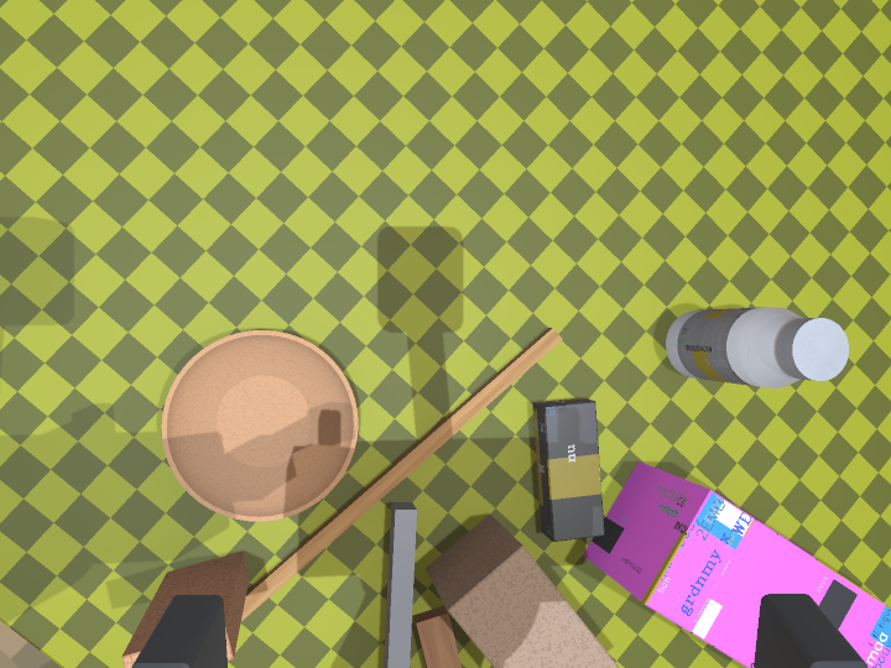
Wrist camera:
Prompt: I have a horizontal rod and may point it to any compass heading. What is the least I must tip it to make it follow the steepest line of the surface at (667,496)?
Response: 90°

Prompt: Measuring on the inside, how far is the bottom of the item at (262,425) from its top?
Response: 20 mm

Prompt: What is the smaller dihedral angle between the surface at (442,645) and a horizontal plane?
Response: 0°

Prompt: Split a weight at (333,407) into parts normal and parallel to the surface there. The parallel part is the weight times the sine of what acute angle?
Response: 40°

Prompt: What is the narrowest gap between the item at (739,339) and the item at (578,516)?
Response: 61 mm

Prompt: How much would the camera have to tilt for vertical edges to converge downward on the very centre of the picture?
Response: 11°

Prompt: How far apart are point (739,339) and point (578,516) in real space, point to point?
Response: 134 mm

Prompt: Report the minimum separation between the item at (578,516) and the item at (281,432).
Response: 105 mm

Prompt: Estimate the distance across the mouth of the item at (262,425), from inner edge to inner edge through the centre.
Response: 96 mm

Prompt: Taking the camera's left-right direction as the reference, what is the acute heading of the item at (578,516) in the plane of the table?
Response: 86°

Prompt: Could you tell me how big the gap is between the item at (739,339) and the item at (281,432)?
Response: 194 mm

